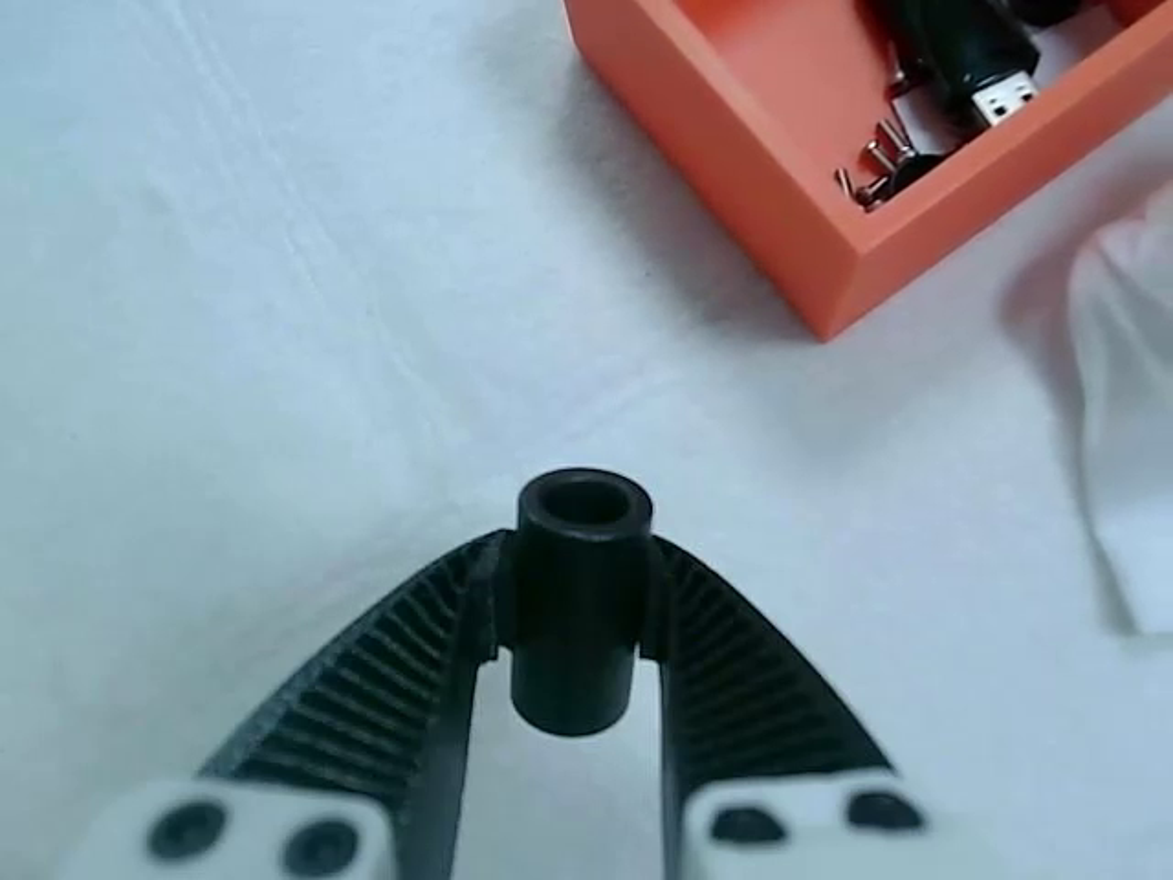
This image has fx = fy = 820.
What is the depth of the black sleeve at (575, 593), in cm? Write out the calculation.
Real span ≈ 4.3 cm
Endpoints: (559, 736), (589, 470)
Apparent span = sqrt((589 - 559)^2 + (736 - 470)^2) = 268 px
Depth = focal length * real span / apparent span = 820 * 4.3 / 268 = 13.2 cm
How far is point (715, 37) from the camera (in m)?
0.205
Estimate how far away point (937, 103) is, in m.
0.191
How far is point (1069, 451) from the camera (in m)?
0.177
